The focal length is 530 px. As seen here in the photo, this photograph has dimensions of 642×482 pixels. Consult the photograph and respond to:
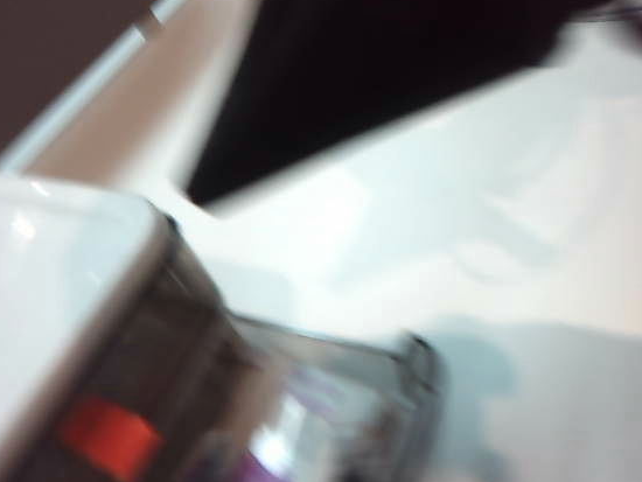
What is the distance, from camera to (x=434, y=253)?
31.4cm

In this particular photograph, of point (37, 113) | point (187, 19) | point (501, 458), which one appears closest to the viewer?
point (501, 458)

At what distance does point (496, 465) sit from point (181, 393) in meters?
0.144

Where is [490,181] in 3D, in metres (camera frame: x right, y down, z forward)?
(0.109, -0.038, 0.337)

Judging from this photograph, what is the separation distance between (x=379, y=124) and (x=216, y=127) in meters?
0.036

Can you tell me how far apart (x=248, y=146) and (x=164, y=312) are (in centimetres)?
8.2

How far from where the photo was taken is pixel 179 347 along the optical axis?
7.37 inches

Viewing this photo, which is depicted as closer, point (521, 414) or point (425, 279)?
point (521, 414)

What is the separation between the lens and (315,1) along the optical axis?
104 mm

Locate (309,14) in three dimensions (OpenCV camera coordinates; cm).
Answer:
(-0.2, -4.5, 10.5)

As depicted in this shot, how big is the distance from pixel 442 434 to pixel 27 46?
451 mm

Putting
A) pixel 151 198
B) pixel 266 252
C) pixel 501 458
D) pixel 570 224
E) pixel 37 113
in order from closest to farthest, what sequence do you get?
pixel 501 458 → pixel 570 224 → pixel 266 252 → pixel 151 198 → pixel 37 113

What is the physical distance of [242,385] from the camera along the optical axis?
0.239 meters

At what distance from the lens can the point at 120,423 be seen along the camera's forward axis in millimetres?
154

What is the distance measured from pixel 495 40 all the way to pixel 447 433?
0.646ft

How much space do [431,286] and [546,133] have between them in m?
0.138

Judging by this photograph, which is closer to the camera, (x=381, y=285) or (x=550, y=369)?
(x=550, y=369)

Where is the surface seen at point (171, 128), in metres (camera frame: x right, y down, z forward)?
(-0.131, -0.098, 0.468)

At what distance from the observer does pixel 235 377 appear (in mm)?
231

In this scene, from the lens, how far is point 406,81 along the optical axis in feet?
0.363

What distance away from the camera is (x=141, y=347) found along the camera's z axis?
6.66 inches

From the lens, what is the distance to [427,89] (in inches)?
4.38

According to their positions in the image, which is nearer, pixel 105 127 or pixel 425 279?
pixel 425 279
